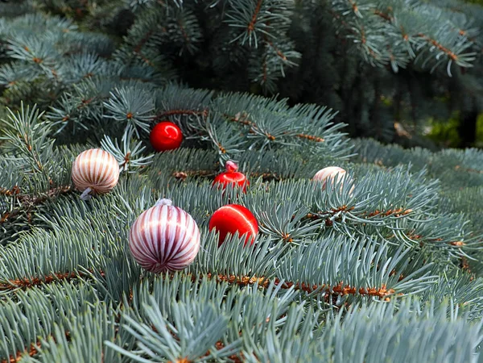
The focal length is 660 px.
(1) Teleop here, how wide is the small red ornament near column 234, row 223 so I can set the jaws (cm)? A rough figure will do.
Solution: 3cm
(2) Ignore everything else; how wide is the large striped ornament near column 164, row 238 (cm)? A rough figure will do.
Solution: 4cm
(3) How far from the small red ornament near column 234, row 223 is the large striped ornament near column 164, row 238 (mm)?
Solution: 66mm
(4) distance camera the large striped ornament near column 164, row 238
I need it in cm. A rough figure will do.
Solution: 40cm
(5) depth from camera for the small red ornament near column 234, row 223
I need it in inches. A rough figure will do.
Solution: 18in
